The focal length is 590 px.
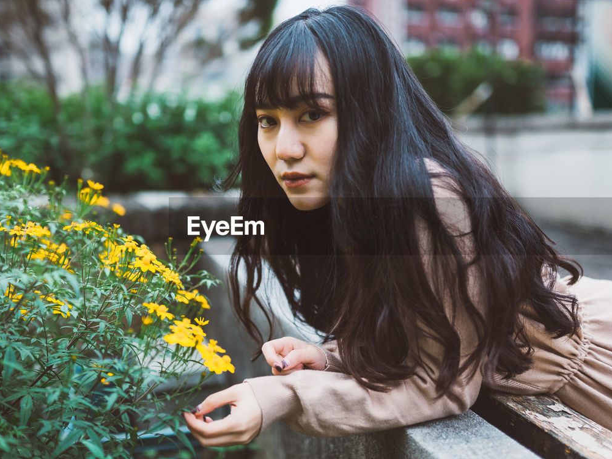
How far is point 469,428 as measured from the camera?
1254 millimetres

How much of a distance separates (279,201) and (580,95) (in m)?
10.6

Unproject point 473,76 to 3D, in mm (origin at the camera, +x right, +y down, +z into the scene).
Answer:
(4174, -3813, 14775)

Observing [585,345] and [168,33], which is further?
[168,33]

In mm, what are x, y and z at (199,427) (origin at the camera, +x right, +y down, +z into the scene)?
(-195, 363, 1073)

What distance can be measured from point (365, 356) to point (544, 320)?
0.49 meters

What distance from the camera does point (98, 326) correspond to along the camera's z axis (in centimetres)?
130

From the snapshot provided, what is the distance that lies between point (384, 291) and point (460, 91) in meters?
14.4

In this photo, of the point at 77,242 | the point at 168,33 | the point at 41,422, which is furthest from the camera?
the point at 168,33

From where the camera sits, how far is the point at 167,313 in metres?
1.12

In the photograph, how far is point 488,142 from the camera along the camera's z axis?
10047 millimetres

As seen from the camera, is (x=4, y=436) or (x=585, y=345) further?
(x=585, y=345)

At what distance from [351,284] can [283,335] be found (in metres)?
0.75

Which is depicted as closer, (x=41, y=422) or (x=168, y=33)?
(x=41, y=422)

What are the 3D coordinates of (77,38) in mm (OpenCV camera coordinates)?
(-2006, -1673, 5077)

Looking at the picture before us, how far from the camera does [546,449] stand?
1.32 m

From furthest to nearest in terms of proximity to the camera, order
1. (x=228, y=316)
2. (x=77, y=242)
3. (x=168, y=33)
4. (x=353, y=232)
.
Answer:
(x=168, y=33) → (x=228, y=316) → (x=77, y=242) → (x=353, y=232)

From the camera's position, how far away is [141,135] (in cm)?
454

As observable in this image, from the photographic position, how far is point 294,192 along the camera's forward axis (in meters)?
1.35

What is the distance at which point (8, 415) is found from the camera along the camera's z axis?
1132mm

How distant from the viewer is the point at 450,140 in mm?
1435

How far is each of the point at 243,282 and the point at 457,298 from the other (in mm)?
1294

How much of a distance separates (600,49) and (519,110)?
16.7ft
